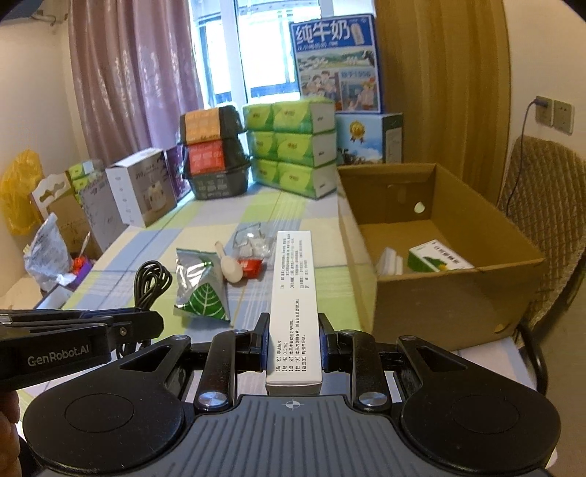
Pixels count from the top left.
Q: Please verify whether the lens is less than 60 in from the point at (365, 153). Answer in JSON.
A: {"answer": true}
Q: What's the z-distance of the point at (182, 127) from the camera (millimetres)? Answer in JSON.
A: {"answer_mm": 658}
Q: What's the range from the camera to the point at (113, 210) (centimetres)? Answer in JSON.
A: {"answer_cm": 126.6}
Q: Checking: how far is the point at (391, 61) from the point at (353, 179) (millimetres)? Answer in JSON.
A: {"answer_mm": 461}
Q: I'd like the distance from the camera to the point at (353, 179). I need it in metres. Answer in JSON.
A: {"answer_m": 0.503}
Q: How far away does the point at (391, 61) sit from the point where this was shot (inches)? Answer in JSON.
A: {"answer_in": 24.2}
